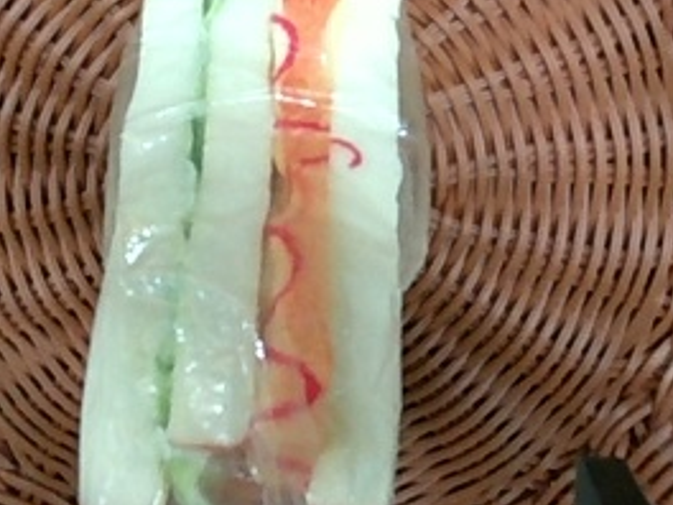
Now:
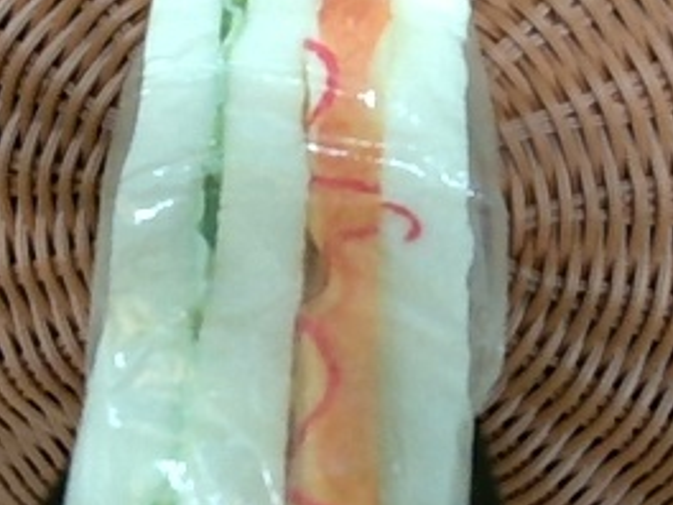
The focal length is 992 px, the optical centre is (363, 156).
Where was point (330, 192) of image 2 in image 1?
[291, 130]
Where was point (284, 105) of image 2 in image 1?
[255, 65]
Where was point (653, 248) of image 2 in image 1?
[554, 202]
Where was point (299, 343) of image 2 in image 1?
[268, 243]
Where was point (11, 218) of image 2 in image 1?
[10, 172]
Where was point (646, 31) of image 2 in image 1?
[547, 21]
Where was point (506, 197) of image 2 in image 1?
[431, 156]
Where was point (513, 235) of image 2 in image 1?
[437, 187]
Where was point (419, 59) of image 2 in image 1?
[357, 32]
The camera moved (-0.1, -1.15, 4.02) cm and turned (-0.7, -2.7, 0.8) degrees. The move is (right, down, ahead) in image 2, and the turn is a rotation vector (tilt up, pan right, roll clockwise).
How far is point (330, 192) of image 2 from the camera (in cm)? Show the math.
Same point in image 1: (291, 130)
Lens distortion: small
With the camera's turn undone = (291, 130) rotated by (0.7, 2.7, -0.8) degrees = (337, 119)
Disparity in y = 119 - 192 = -73 px
Pixels from centre = 119 - 156 = -37 px
Depth = (focal length * move down - pixels from centre * move ahead) / disparity = (992 * (-1.15) - (-37) * 4.02) / (-73) = (-1140.8 - (-148.74)) / (-73) = -992.06 / (-73) = 13.6 cm
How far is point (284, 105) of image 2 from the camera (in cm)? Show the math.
Same point in image 1: (255, 65)
Lens distortion: small
With the camera's turn undone = (255, 65) rotated by (0.7, 2.7, -0.8) degrees = (301, 54)
Disparity in y = 54 - 105 = -51 px
Pixels from centre = 54 - 156 = -102 px
Depth = (focal length * move down - pixels from centre * move ahead) / disparity = (992 * (-1.15) - (-102) * 4.02) / (-51) = (-1140.8 - (-410.04)) / (-51) = -730.76 / (-51) = 14.3 cm
